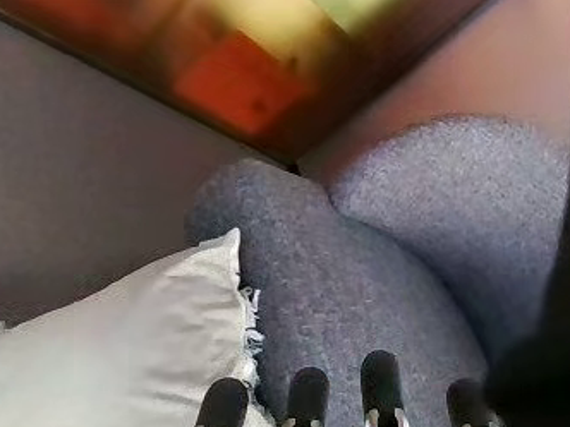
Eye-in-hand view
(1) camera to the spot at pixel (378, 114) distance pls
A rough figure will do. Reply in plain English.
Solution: Depth: 1.5 meters.
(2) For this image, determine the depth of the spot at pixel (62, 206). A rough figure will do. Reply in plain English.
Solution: I'd estimate 1.0 meters.
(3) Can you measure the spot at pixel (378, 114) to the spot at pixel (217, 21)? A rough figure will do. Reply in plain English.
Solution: roughly 0.5 meters
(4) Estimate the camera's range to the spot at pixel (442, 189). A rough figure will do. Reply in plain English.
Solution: Around 0.9 meters.
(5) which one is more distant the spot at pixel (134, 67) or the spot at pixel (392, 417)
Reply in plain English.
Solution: I think the spot at pixel (134, 67).
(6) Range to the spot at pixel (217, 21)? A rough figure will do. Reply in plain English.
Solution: Close to 1.3 meters.
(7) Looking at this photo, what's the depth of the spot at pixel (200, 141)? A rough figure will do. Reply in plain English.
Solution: The depth is 1.4 meters.
